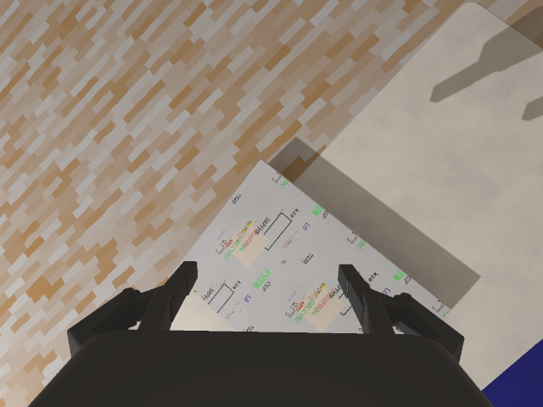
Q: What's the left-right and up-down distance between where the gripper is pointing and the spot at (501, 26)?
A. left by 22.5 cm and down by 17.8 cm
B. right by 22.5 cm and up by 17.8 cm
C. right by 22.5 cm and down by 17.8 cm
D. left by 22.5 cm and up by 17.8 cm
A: B
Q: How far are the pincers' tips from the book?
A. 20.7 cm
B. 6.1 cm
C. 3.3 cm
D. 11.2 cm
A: D
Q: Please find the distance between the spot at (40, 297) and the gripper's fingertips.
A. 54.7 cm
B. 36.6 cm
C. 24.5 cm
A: B
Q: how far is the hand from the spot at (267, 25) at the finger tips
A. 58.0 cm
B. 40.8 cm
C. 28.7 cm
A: C
